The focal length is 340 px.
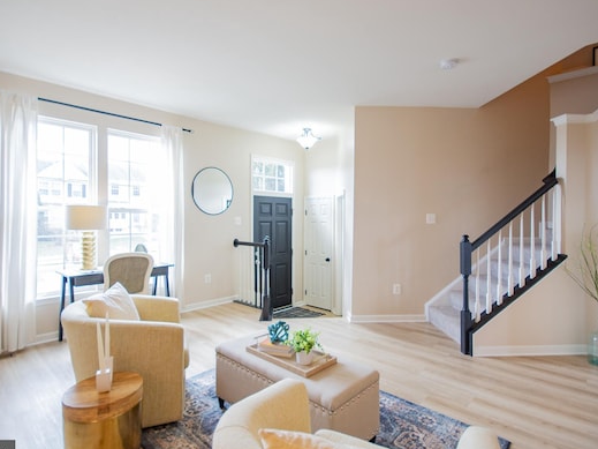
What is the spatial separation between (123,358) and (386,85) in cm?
343

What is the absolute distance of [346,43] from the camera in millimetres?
2710

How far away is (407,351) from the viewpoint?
3.33 meters

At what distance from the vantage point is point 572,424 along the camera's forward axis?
2.15 meters

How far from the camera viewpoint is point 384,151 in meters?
4.32

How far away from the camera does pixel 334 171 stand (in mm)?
5678

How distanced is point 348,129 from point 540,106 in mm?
2565

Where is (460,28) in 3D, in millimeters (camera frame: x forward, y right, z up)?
(2482, 1214, 1473)

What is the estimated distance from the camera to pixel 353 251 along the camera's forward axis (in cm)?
432

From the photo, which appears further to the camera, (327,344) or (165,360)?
(327,344)

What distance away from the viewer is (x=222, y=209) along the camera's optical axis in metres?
5.11

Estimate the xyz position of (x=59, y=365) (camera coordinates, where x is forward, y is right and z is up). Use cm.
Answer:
(301, -211, -124)

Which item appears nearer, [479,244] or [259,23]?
[259,23]

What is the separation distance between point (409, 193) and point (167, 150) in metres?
3.20

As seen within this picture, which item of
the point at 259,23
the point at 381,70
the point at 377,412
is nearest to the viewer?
the point at 377,412

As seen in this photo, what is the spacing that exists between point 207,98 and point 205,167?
1158 mm

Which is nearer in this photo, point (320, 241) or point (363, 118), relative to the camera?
point (363, 118)

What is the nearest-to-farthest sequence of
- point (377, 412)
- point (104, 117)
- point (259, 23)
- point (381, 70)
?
1. point (377, 412)
2. point (259, 23)
3. point (381, 70)
4. point (104, 117)

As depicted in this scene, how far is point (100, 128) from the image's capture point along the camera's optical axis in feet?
12.9

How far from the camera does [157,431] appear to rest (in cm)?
210

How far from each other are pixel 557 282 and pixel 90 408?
388 centimetres

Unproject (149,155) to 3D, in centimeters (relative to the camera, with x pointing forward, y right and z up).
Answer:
(441, -196, 91)

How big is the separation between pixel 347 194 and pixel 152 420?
3482mm
